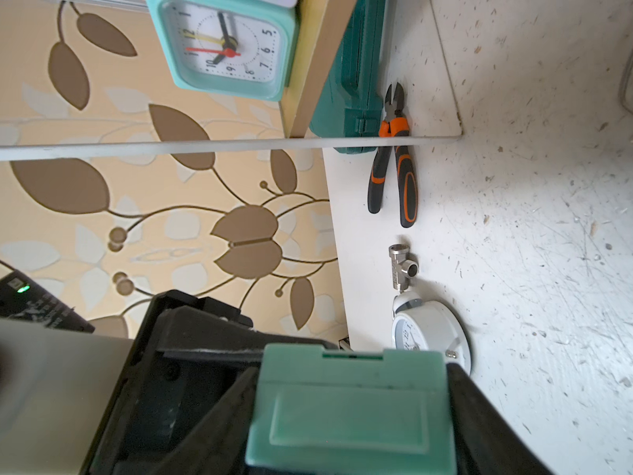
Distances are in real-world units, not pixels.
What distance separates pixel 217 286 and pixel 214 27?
521 millimetres

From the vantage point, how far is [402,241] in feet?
1.08

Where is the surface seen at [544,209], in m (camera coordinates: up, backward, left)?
(0.018, -0.166, -0.158)

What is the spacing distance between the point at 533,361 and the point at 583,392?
0.03 metres

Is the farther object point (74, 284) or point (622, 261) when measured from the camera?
point (74, 284)

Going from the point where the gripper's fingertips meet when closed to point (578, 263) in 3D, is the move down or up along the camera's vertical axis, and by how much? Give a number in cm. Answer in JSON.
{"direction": "up", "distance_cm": 3.3}

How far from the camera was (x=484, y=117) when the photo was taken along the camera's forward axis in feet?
0.65

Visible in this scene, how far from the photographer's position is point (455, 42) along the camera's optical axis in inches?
8.47

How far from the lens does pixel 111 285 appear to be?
0.55 m

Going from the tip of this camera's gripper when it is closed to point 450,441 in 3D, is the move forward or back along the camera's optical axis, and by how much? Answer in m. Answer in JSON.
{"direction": "back", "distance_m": 0.027}

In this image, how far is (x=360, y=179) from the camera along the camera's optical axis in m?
0.42

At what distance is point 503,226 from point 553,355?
9.3 cm

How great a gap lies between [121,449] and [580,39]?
297 mm

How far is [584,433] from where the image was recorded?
162 mm

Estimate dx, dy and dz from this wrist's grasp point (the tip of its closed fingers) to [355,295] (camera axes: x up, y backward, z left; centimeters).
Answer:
(-5.4, -40.9, -6.5)

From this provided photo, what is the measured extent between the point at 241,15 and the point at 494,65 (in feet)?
0.60

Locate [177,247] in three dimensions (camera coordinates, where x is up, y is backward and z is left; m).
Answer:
(-0.019, -0.578, 0.276)

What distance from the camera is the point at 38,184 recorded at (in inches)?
20.87

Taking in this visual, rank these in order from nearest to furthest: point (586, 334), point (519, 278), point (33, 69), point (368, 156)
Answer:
point (586, 334) → point (519, 278) → point (368, 156) → point (33, 69)

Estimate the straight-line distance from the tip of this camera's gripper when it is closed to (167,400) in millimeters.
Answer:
92

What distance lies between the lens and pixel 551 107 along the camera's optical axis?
0.504 feet

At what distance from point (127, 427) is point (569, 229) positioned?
0.25 meters

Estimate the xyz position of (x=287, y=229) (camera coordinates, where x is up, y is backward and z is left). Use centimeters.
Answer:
(1.9, -63.4, 6.3)

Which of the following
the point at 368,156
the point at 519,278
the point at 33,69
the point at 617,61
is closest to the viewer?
the point at 617,61

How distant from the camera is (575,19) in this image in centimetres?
13.6

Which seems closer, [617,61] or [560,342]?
[617,61]

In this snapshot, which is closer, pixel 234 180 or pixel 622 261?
pixel 622 261
